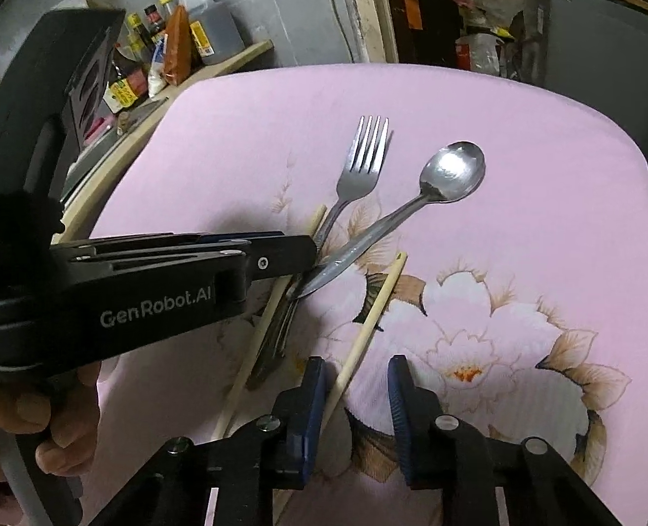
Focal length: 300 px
Give me the range from the camera to the spot at x=593, y=401. Tell me briefly.
Answer: Roughly 3 inches.
Could you check if the spot at x=401, y=514 is closer to the camera than 5 inches?
Answer: Yes
Point to a steel spoon.
Answer: x=449, y=173
If I'm looking through this camera, how far away is the steel fork at x=361, y=173? Tell me briefly.
Answer: It's roughly 7 inches from the lens.
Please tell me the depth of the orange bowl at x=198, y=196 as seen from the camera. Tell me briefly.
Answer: I can't see the orange bowl here.
